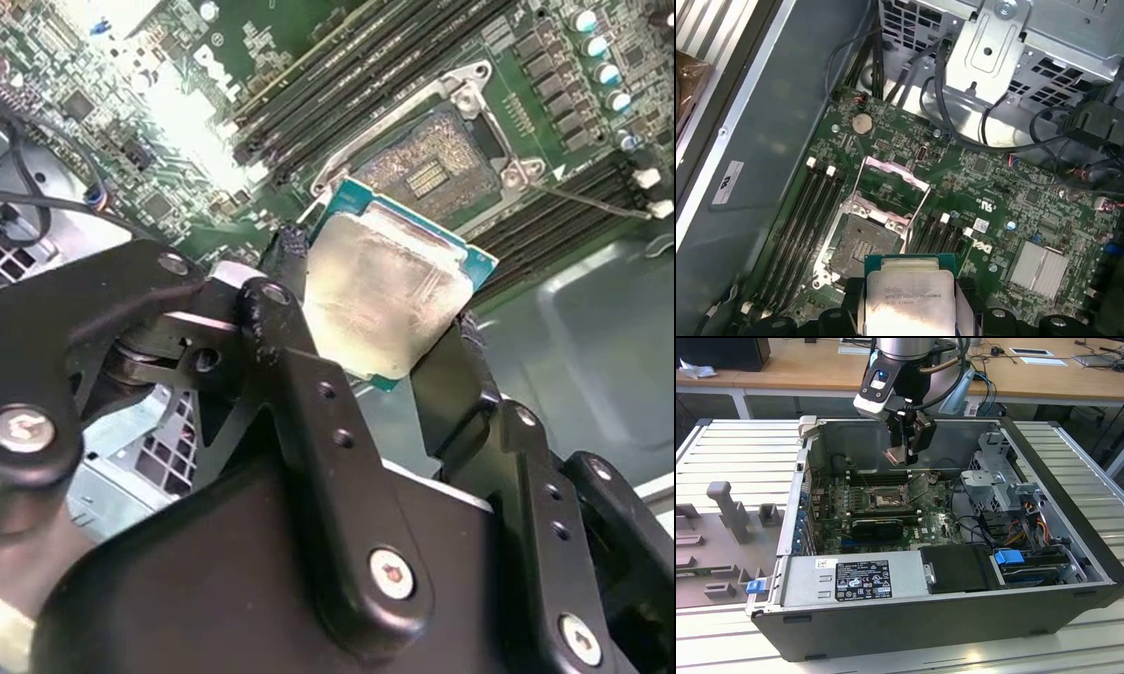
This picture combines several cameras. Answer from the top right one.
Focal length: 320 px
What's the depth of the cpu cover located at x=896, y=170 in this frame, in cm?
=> Somewhere near 30.9 centimetres.
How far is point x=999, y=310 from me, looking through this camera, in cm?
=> Maybe 11.5 centimetres.
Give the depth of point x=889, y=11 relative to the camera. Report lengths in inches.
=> It's roughly 10.7 inches from the lens.
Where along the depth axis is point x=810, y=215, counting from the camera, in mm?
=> I'd say 304 millimetres.
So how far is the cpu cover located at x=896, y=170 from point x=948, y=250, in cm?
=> I'd say 9.1 centimetres.
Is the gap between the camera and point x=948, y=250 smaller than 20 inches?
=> Yes
